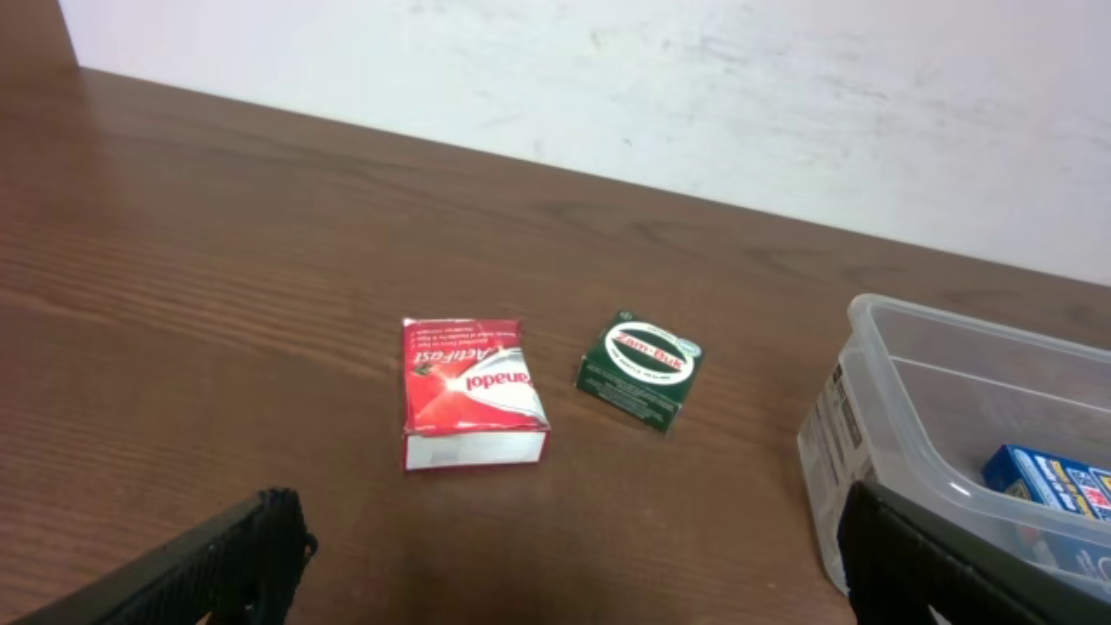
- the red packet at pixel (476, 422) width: 6.3 cm
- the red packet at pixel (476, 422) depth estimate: 26.7 cm
